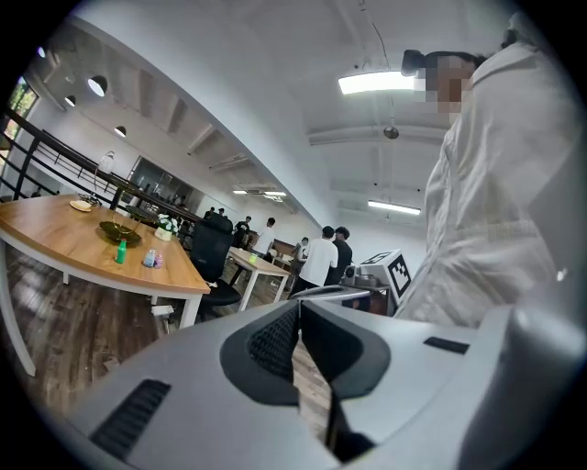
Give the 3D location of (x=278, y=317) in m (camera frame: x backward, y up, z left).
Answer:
(-0.081, -0.054, 0.011)

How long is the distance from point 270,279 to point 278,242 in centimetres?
219.0

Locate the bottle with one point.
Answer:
[120, 253]

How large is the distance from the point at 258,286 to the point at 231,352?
129.77 inches

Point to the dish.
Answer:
(120, 234)

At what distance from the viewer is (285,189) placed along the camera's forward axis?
8.452ft

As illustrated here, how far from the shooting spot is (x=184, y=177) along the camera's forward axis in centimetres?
450.1

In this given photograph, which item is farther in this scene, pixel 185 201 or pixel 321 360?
pixel 185 201

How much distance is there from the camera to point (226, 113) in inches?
52.81

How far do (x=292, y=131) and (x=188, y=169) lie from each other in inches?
192.06

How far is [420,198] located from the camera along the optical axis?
2.73 m

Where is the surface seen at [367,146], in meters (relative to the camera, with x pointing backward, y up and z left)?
(-2.288, 1.729, -1.412)

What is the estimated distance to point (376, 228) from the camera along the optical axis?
3920mm

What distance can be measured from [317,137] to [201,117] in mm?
3400

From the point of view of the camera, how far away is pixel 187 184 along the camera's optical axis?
4798mm

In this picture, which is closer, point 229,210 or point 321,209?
point 321,209

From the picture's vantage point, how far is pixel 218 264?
4.782ft

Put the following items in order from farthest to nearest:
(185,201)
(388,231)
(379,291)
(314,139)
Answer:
(185,201) > (388,231) > (314,139) > (379,291)

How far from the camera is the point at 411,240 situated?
331.4cm
